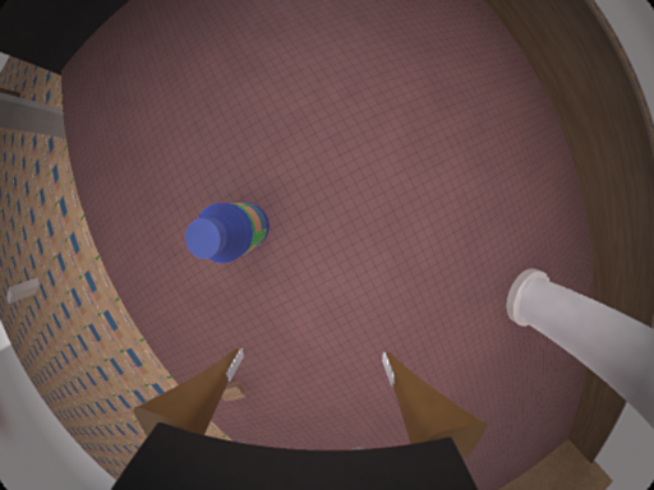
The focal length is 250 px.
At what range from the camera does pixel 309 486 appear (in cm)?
3.9

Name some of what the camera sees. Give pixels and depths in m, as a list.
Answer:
- block [234, 392]: 0.304 m
- bottle [226, 231]: 0.183 m

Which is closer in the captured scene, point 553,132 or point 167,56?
point 167,56

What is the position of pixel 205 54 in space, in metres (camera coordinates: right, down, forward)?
(-0.167, -0.262, 0.245)

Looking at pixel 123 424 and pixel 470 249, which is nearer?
pixel 470 249

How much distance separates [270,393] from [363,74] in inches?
17.87

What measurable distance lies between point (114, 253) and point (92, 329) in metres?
1.573

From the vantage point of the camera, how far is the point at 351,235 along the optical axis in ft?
0.940

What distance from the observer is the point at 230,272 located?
0.956 feet

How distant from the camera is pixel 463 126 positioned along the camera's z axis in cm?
26.6

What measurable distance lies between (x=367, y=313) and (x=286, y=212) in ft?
0.514

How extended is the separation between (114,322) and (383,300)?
5.237 ft

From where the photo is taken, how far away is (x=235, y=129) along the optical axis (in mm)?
265

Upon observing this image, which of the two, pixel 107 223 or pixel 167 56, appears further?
pixel 107 223

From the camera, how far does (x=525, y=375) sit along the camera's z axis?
333 mm

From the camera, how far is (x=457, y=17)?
0.771 feet

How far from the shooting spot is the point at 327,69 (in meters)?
0.254

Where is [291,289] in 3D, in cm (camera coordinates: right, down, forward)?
(-4.2, 5.3, 29.5)
